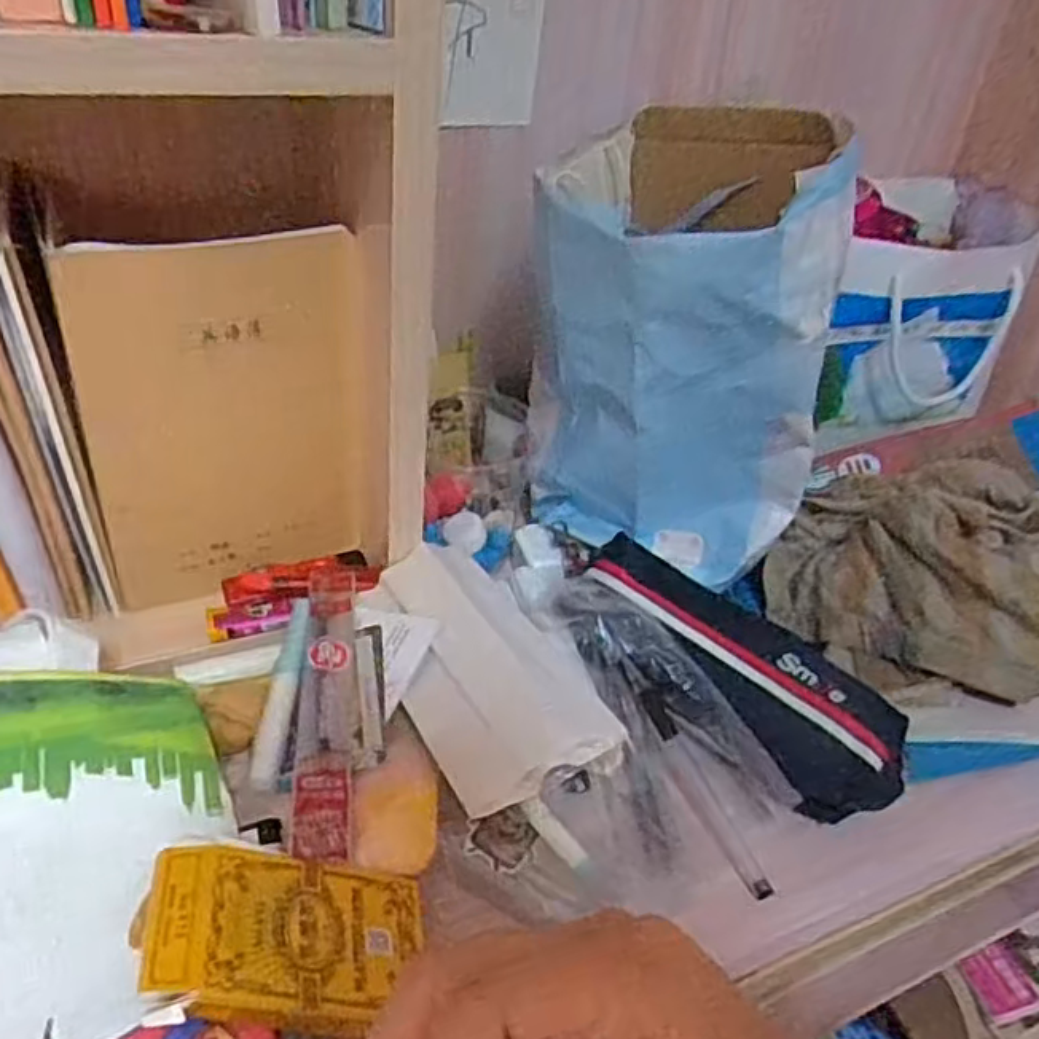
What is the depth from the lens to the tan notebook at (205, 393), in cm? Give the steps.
Opposite edges: (200, 241), (200, 597)
True span across the view ≈ 18.7 cm
Apparent span = 597 − 241 = 356 px
Focal length ≈ 880 px
Depth = focal length × true span / apparent span = 880 × 18.7 / 356 = 46.2 cm
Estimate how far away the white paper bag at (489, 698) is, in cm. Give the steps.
Opposite edges: (400, 559), (541, 792)
True span across the view ≈ 13.6 cm
Apparent span = √((541 − 400)² + (792 − 559)²) = 272 px
Depth = focal length × true span / apparent span = 880 × 13.6 / 272 = 44.0 cm
